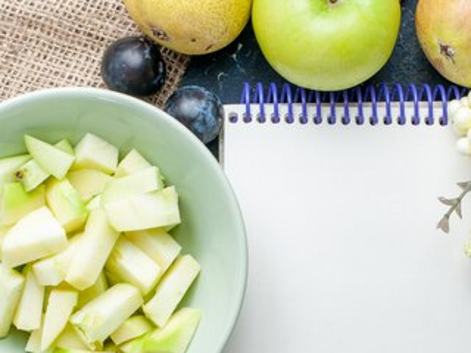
Can you tell how far the white notepad seen at x=377, y=339 is from the camera? 31.4 in.
How far does the camera sit from the sliced green apple piece seen at x=91, y=252? About 28.9 in from the camera.
Range to the surface at x=464, y=100? The camera is 30.5 in from the surface at x=464, y=100.
I'd like the distance from the camera to the surface at x=451, y=50. The camera is 30.2 in from the surface at x=451, y=50.
Can you estimate how far the white notepad seen at x=377, y=339 is from the sliced green apple piece seen at x=91, y=252? About 5.7 in apart.
Straight-line distance, the surface at x=451, y=50 to the surface at x=336, y=225? Looks like 3.8 in.
